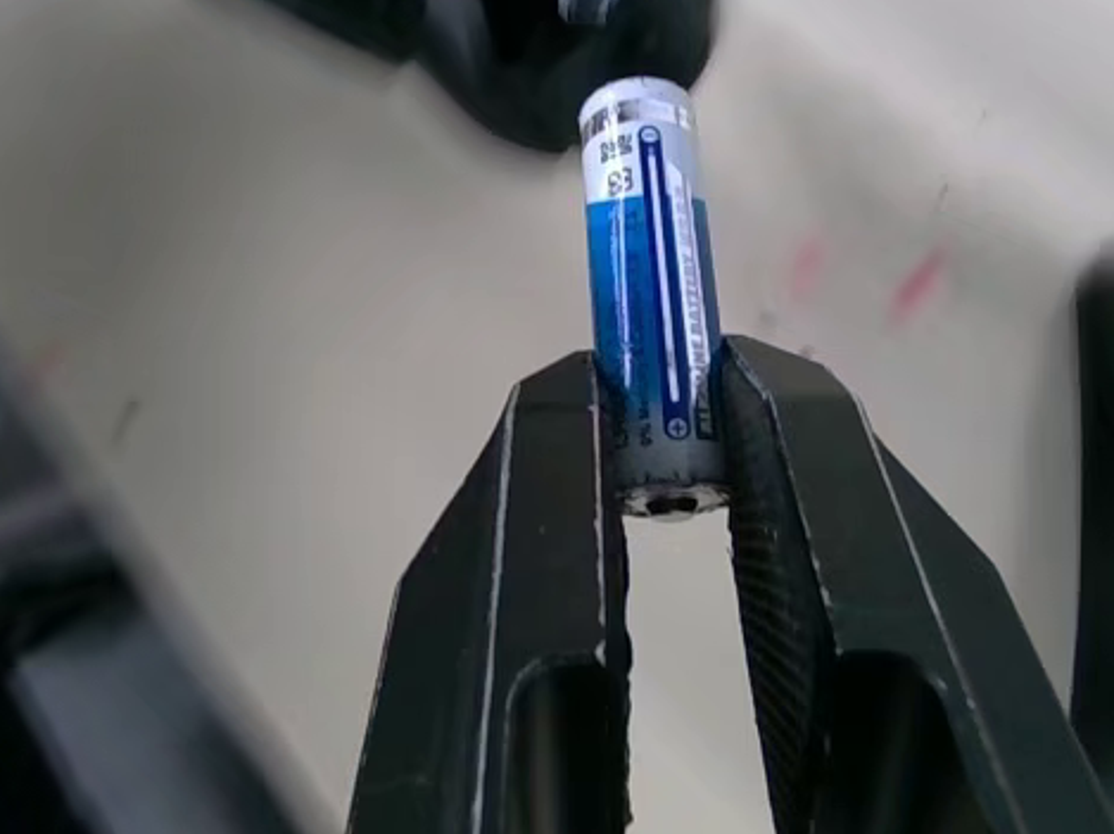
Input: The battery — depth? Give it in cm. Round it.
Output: 10
